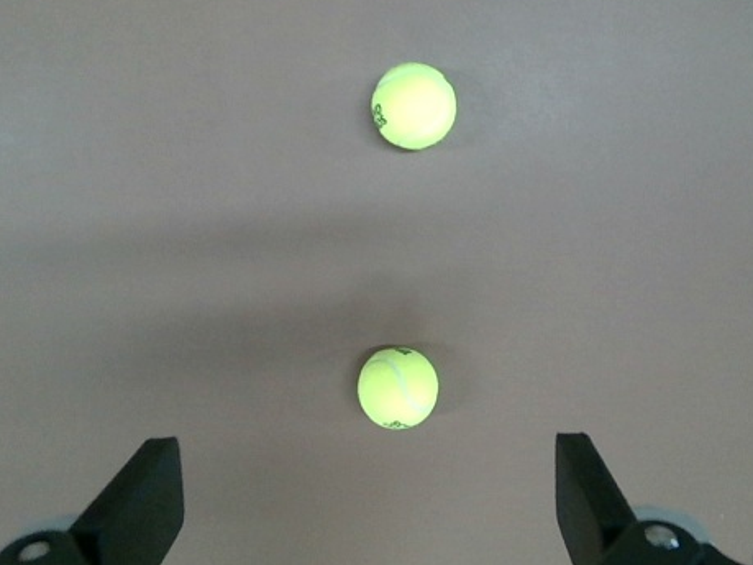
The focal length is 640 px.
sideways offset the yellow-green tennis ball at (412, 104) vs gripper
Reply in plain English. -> Measured sideways from the fingers, the position of the yellow-green tennis ball at (412, 104) is 0.015m right.
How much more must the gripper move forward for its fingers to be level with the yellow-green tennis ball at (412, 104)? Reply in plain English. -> The approach depth from the fingertips to the yellow-green tennis ball at (412, 104) is about 0.335m.
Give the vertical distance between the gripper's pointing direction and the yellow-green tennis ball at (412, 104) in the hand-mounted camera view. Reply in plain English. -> In the tool frame, the up-or-down offset from the tool line to the yellow-green tennis ball at (412, 104) is 0.106m up.
